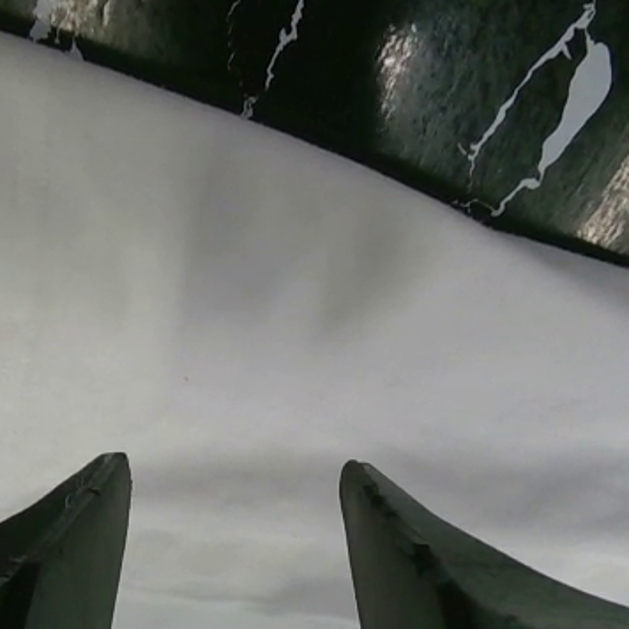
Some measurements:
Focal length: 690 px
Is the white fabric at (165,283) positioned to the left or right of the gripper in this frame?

left

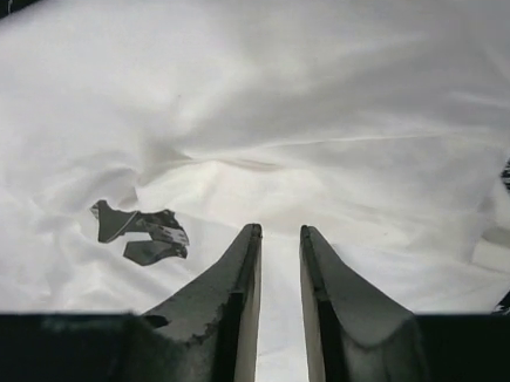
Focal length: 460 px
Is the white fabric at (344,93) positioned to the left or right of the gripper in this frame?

right

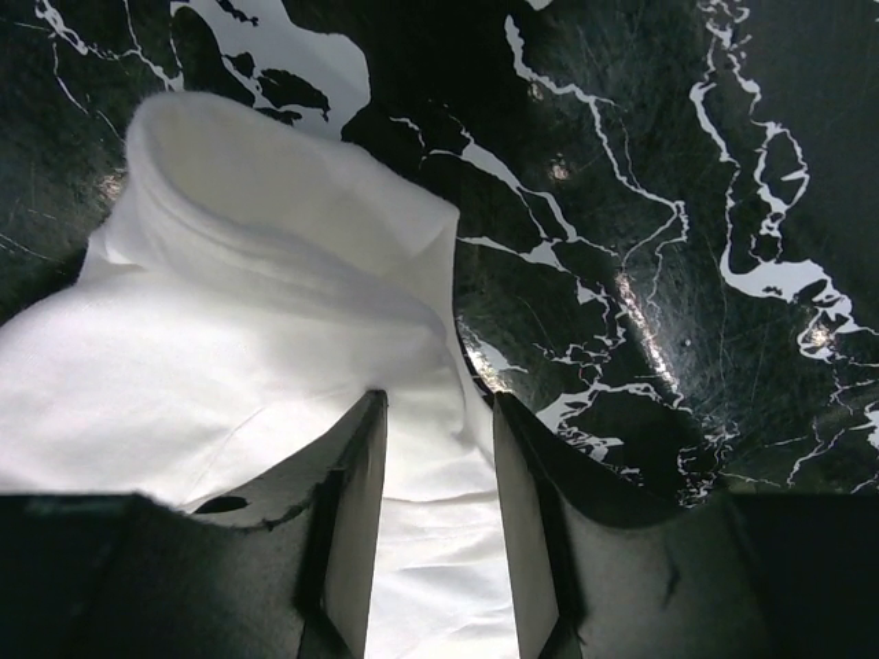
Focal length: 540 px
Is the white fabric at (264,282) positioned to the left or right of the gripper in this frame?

left

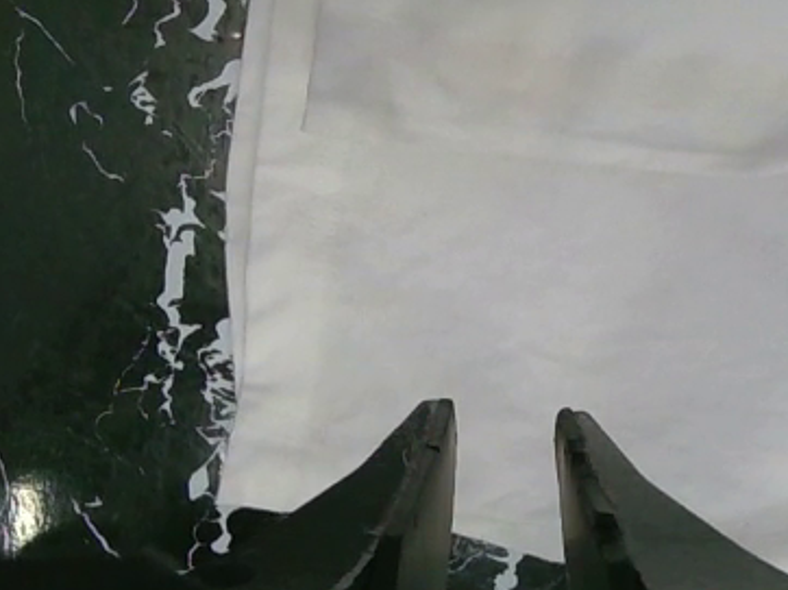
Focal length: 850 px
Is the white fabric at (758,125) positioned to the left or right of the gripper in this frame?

right

